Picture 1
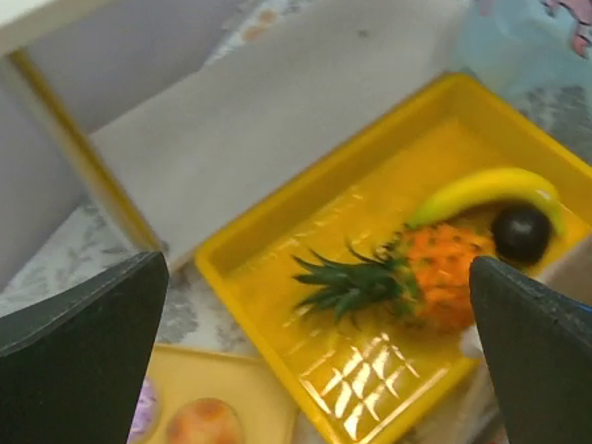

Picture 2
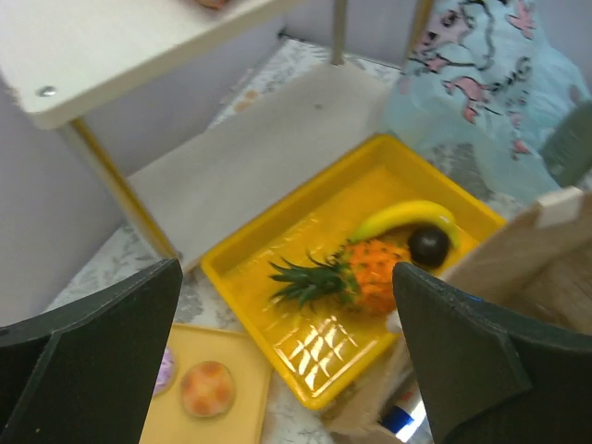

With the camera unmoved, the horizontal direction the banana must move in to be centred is left.
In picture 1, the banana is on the right.
